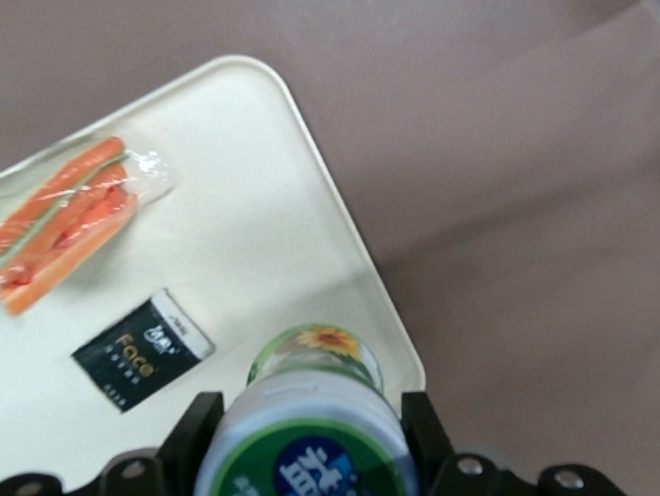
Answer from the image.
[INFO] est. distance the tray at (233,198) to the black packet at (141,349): 4 inches.
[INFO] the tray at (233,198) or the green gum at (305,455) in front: The green gum.
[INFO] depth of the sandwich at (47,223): 11 inches.
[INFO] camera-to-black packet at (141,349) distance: 14 inches.
